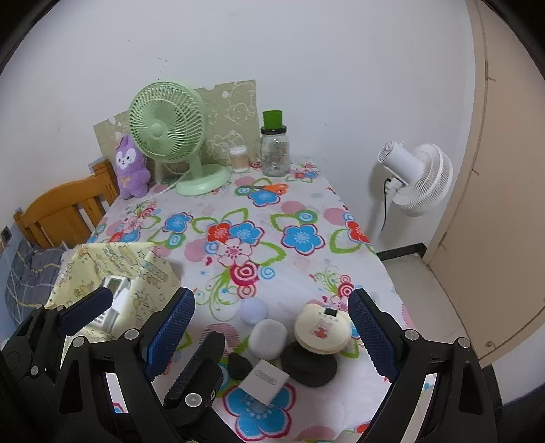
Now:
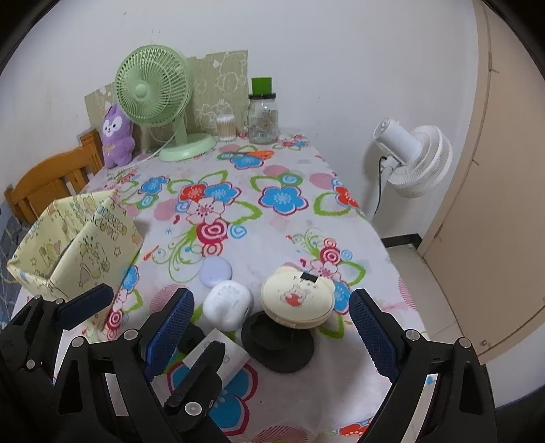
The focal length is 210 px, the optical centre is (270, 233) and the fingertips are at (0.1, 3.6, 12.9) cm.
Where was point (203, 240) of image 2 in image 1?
[237, 281]
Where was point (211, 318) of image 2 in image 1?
[255, 350]
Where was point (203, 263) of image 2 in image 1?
[242, 304]
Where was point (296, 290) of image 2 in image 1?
[322, 324]
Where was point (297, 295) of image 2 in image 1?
[323, 328]
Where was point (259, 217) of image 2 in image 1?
[284, 258]
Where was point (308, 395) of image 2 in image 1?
[334, 402]
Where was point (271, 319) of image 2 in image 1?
[304, 348]
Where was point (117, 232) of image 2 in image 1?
[160, 281]
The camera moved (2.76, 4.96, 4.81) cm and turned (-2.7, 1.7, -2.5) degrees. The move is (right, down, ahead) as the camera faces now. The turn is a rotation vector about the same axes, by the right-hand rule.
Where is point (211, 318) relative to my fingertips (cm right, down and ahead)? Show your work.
In image 1: (255, 350)
Lens distortion: too large to triangulate
Depth by eye: about 18.3 cm
Right of the camera: about -5.7 cm
Down from the camera: about 8.0 cm
From the fingertips = (right, down, depth) - fingertips = (-5.7, 8.0, 18.3) - (0.1, 3.6, 12.9) = (-5.8, 4.4, 5.4) cm
Between the fingers? no
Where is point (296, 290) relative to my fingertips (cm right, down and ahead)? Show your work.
In image 1: (322, 324)
Lens distortion: too large to triangulate
Depth by eye: about 20.1 cm
Right of the camera: about 2.6 cm
Down from the camera: about 5.6 cm
From the fingertips = (right, down, depth) - fingertips = (2.6, 5.6, 20.1) - (0.1, 3.6, 12.9) = (2.5, 2.0, 7.2) cm
Between the fingers? no
